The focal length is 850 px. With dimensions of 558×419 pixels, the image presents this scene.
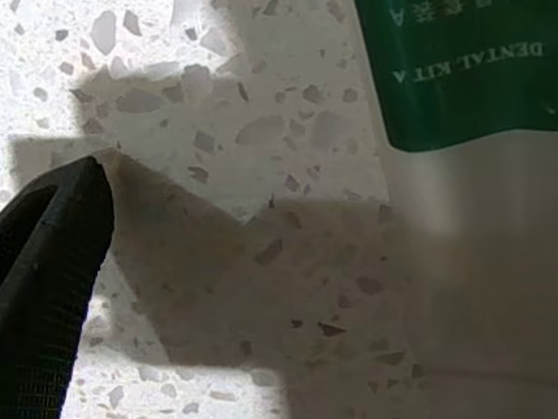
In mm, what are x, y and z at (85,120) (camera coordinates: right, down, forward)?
(-28, -13, 127)

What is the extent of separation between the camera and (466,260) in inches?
4.65

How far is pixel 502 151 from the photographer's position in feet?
0.349

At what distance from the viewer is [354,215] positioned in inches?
5.11

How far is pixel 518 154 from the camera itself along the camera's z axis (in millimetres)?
106

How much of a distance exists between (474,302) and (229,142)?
4.3cm

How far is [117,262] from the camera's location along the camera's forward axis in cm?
14.0

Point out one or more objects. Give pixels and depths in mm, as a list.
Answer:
- toiletries (487, 18): 98 mm

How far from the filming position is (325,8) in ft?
0.375

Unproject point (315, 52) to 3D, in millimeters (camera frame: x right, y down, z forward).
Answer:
(5, -22, 118)

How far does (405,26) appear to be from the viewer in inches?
3.94

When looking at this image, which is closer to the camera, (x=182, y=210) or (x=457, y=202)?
(x=457, y=202)

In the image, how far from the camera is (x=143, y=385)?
0.153 meters

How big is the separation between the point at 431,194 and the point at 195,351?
0.183 ft

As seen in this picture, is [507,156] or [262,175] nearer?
[507,156]

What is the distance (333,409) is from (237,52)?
0.067 metres

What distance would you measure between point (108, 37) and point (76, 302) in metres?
0.037

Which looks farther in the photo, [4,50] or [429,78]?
[4,50]
